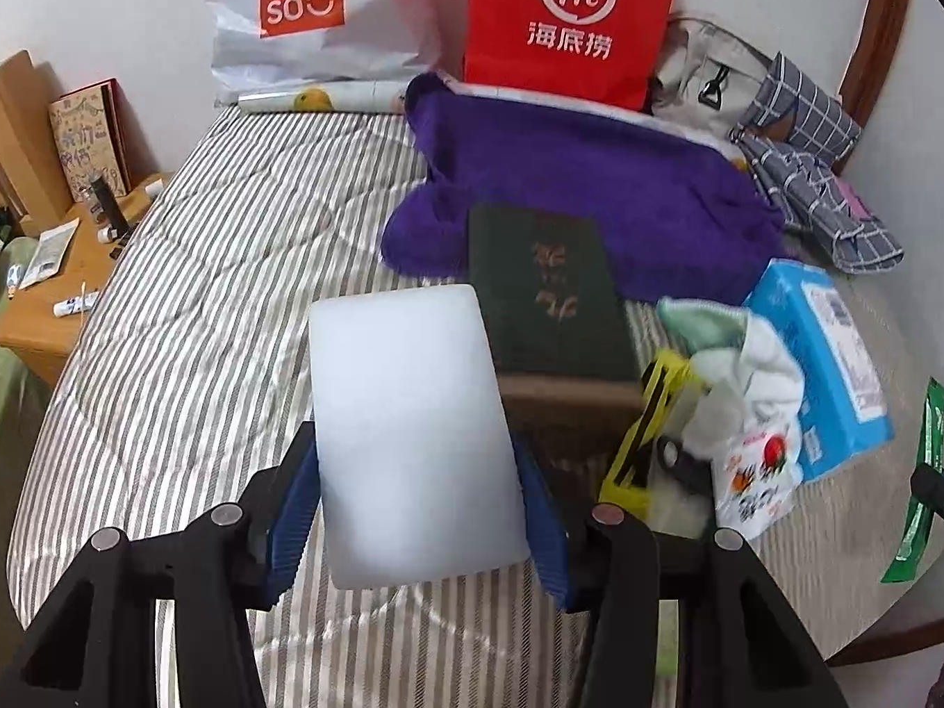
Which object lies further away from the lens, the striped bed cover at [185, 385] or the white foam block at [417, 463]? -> The striped bed cover.
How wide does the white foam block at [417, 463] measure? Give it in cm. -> 4.7 cm.
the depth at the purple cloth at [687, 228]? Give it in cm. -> 32.2 cm.
